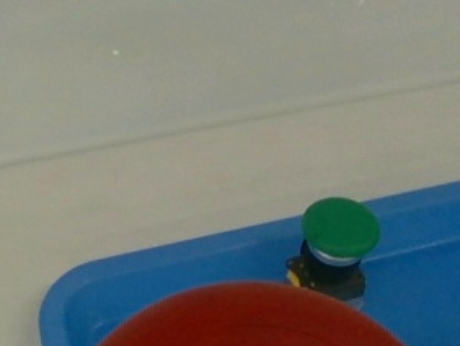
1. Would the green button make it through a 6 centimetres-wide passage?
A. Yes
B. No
A
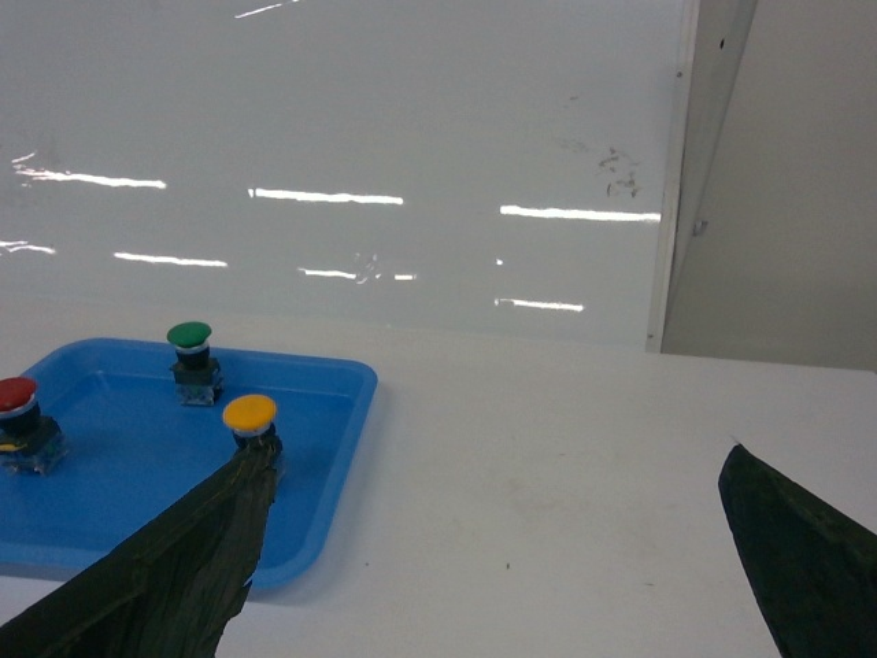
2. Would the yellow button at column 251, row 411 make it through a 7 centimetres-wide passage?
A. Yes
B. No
A
